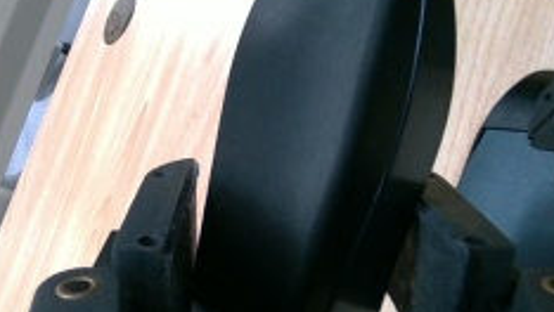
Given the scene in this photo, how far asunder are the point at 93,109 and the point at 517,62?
32.2cm

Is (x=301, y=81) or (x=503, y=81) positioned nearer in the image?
(x=301, y=81)

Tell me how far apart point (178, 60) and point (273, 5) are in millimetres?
275

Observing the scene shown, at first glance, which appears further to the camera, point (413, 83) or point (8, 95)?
point (8, 95)

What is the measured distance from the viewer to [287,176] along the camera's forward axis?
0.070 m

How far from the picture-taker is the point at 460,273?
0.071 m

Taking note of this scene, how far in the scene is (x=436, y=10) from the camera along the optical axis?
65mm

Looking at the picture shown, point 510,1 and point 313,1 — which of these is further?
point 510,1

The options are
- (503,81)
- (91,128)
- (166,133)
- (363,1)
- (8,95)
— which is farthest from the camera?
(8,95)

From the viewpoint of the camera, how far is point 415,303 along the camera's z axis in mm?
83

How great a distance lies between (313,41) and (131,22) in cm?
37.2

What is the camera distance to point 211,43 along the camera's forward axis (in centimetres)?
31.7

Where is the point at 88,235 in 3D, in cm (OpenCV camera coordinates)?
(-13.3, 5.6, 35.2)

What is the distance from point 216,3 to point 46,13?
3.923 feet

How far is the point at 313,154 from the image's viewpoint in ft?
0.221

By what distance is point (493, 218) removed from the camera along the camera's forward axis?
157mm

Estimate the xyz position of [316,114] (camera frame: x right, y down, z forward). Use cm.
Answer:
(0.5, -0.5, 6.8)

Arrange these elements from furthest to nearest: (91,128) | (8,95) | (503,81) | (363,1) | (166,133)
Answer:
1. (8,95)
2. (91,128)
3. (166,133)
4. (503,81)
5. (363,1)

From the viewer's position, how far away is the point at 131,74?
38.0 centimetres

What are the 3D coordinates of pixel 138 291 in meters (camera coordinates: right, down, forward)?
(-0.019, 0.019, 0.070)

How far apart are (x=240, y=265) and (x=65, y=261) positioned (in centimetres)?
33.5

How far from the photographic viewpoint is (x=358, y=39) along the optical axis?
6.5 centimetres
